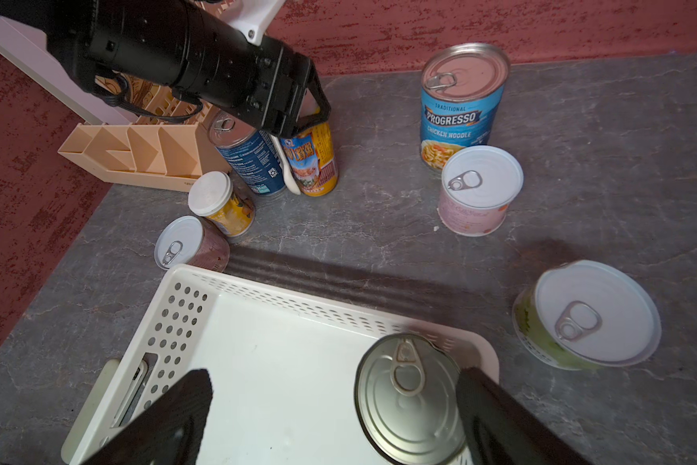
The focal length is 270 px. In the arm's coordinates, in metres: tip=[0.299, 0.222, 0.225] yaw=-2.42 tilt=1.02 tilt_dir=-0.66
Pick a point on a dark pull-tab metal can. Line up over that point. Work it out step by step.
Dark pull-tab metal can: pixel (411, 400)
Spot straight below the gripper: (376, 392)
Gap right in the image ≈ 0.023 m
Gap up in the image ≈ -0.004 m
Image right, in the arm's axes = (cos(yaw), sin(yaw)) = (cos(-2.42), sin(-2.42)) = (-0.751, -0.661)
Image up, in the arm's axes = (-sin(yaw), cos(yaw)) = (0.661, -0.751)
Move = gap right · image right + gap up · image up = 0.023 · (-0.751, -0.661) + (-0.004) · (0.661, -0.751) = (-0.020, -0.012) m
Goal = tip + move = (0.299, 0.222) + (-0.020, -0.012) = (0.279, 0.210) m
Length of the move = √((-0.020)² + (-0.012)²) = 0.023 m
Lined up before the move (within 0.02 m)? 0.023 ≥ 0.02, so no
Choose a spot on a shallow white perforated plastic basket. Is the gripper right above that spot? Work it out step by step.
Shallow white perforated plastic basket: pixel (178, 321)
Spot straight below the gripper: (376, 392)
Gap right in the image ≈ -0.241 m
Gap up in the image ≈ 0.071 m
Image right, in the arm's axes = (cos(yaw), sin(yaw)) = (cos(-2.42), sin(-2.42)) = (-0.751, -0.661)
Image up, in the arm's axes = (-sin(yaw), cos(yaw)) = (0.661, -0.751)
Move = gap right · image right + gap up · image up = -0.241 · (-0.751, -0.661) + 0.071 · (0.661, -0.751) = (0.228, 0.106) m
Goal = tip + move = (0.299, 0.222) + (0.228, 0.106) = (0.527, 0.328) m
Length of the move = √(0.228² + 0.106²) = 0.251 m
Lined up (within 0.02 m)? 0.251 ≥ 0.02, so no
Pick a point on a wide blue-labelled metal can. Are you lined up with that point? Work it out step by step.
Wide blue-labelled metal can: pixel (250, 160)
Spot straight below the gripper: (376, 392)
Gap right in the image ≈ -0.154 m
Gap up in the image ≈ 0.259 m
Image right, in the arm's axes = (cos(yaw), sin(yaw)) = (cos(-2.42), sin(-2.42)) = (-0.751, -0.661)
Image up, in the arm's axes = (-sin(yaw), cos(yaw)) = (0.661, -0.751)
Move = gap right · image right + gap up · image up = -0.154 · (-0.751, -0.661) + 0.259 · (0.661, -0.751) = (0.287, -0.093) m
Goal = tip + move = (0.299, 0.222) + (0.287, -0.093) = (0.586, 0.129) m
Length of the move = √(0.287² + (-0.093)²) = 0.302 m
Lined up (within 0.02 m)? 0.302 ≥ 0.02, so no
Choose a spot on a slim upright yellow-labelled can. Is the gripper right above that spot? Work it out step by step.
Slim upright yellow-labelled can: pixel (313, 165)
Spot straight below the gripper: (376, 392)
Gap right in the image ≈ -0.067 m
Gap up in the image ≈ 0.240 m
Image right, in the arm's axes = (cos(yaw), sin(yaw)) = (cos(-2.42), sin(-2.42)) = (-0.751, -0.661)
Image up, in the arm's axes = (-sin(yaw), cos(yaw)) = (0.661, -0.751)
Move = gap right · image right + gap up · image up = -0.067 · (-0.751, -0.661) + 0.240 · (0.661, -0.751) = (0.209, -0.136) m
Goal = tip + move = (0.299, 0.222) + (0.209, -0.136) = (0.508, 0.086) m
Length of the move = √(0.209² + (-0.136)²) = 0.249 m
Lined up (within 0.02 m)? 0.249 ≥ 0.02, so no
